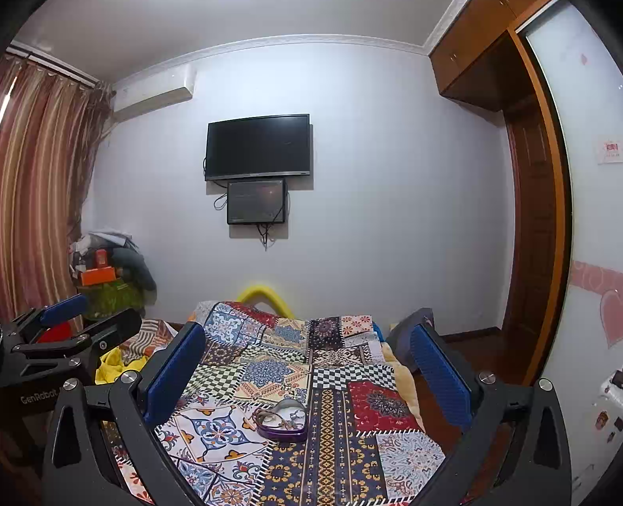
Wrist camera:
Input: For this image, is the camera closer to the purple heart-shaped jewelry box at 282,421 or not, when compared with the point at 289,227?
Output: Yes.
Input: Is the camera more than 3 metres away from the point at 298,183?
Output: No.
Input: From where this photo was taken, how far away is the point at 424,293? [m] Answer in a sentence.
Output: The camera sees the point at 424,293 at a depth of 1.67 metres.
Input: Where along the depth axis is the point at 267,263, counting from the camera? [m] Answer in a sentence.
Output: The distance between the lens and the point at 267,263 is 1.66 metres.
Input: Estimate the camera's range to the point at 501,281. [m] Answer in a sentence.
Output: From where the picture was taken, the point at 501,281 is about 1.65 metres away.
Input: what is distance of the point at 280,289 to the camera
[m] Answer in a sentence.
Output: Relative to the camera, the point at 280,289 sits at a depth of 1.68 metres.
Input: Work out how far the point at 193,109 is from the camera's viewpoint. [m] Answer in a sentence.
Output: Seen from the camera, the point at 193,109 lies at a depth of 1.52 metres.
